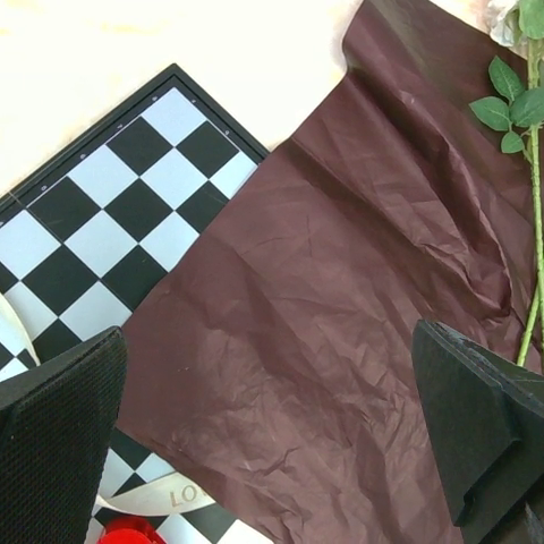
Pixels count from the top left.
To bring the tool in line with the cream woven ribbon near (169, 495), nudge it left.
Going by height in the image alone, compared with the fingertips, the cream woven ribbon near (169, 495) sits lower.
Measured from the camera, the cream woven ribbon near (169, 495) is 31.2 cm away.
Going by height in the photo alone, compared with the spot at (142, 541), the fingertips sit higher.
